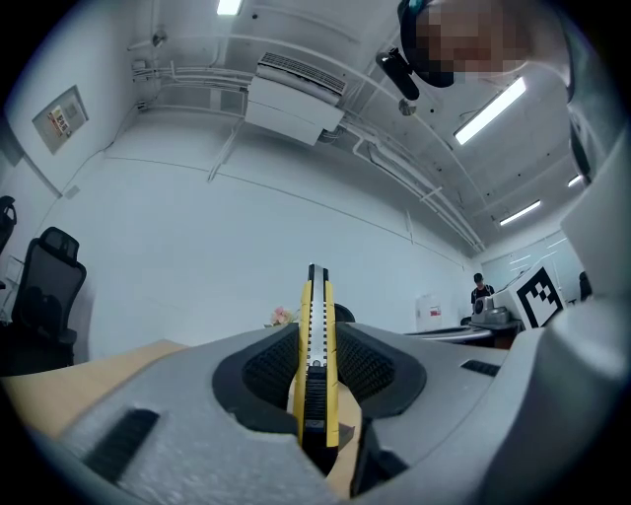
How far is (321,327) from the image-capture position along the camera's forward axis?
0.105m

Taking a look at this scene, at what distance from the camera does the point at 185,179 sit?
1.010 metres

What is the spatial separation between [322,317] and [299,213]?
1326 millimetres

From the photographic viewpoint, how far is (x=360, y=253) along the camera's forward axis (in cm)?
150.2

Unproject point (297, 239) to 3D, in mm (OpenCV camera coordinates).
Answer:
(-156, -91, 1268)

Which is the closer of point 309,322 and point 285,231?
point 309,322

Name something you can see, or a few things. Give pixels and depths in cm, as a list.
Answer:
- utility knife [315, 330]: 10.4 cm

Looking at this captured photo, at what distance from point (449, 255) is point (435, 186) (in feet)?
5.767

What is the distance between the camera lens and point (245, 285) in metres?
0.981

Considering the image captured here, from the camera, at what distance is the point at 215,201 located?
1.076 metres

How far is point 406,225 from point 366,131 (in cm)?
148.6

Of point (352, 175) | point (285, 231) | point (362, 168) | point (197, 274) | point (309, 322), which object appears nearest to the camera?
point (309, 322)

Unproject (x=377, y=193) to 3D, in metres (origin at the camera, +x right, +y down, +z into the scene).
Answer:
(0.927, -0.843, 2.069)

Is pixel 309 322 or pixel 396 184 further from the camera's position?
pixel 396 184

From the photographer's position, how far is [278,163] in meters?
1.501

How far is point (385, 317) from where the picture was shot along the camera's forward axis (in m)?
1.359

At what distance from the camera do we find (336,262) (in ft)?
4.413

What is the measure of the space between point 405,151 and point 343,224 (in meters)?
1.581
